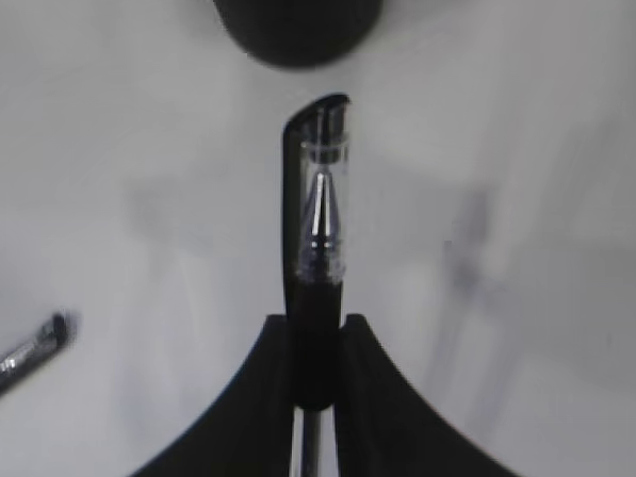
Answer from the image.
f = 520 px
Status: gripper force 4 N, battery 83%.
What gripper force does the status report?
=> 4 N
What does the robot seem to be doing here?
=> It seems to be picking up or moving a pen.
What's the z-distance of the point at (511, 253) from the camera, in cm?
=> 22.4
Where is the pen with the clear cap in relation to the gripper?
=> It is held between the gripper's dark fingers.
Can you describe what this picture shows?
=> A dark gripper holds a pen with a clear cap and a dark clip above a pale, slightly shiny surface, with a blurry black object at the top and part of another dark, pen-like item at the left.
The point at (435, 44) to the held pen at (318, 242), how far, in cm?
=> 16.6
